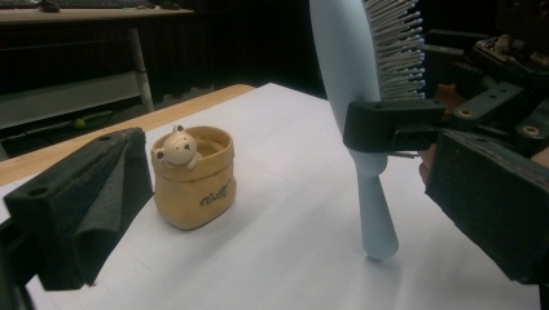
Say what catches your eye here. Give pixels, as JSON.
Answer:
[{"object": "small tan cup", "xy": [193, 177]}]

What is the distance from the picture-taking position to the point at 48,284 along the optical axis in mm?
60

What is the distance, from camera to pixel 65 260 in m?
0.057

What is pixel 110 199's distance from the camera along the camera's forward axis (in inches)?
2.60

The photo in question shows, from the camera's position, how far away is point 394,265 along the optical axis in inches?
13.06

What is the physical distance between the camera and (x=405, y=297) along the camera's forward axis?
0.299m

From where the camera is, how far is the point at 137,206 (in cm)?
8.0
